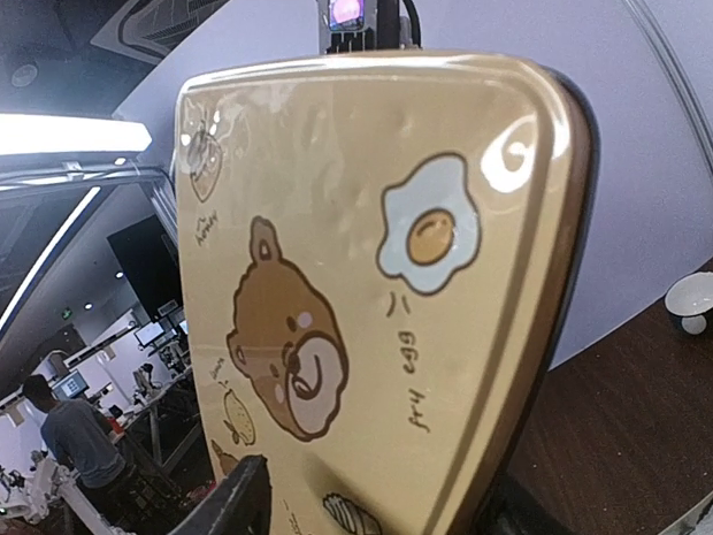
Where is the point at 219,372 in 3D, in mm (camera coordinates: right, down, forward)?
(-43, 33, 115)

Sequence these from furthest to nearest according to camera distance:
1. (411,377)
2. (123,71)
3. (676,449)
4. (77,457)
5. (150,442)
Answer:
(150,442), (123,71), (77,457), (676,449), (411,377)

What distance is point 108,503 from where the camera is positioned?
2.153 metres

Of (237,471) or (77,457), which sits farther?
(77,457)

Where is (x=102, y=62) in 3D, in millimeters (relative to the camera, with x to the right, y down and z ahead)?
(-1649, -1323, 1921)

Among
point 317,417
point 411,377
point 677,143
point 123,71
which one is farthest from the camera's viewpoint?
point 123,71

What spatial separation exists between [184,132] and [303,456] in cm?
9.7

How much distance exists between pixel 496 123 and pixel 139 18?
249.5 cm

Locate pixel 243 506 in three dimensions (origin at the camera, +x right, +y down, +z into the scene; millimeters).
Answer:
(-26, 54, 74)

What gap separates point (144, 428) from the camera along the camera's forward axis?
125.87 inches

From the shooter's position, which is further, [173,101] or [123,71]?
[123,71]

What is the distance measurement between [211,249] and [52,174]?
1.787 feet

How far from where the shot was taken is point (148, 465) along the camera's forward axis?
110.13 inches

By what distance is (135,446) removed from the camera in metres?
2.816

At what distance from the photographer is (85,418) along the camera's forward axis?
2029 mm

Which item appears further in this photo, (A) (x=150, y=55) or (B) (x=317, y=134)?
(A) (x=150, y=55)

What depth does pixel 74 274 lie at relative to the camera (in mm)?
3490

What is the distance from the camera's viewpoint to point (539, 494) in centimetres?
41.8

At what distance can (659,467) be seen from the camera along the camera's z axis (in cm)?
32.2

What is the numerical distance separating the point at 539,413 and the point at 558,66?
0.606 metres

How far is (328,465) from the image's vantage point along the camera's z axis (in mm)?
83

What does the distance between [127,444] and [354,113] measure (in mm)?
3683

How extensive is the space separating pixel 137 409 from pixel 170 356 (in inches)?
25.52
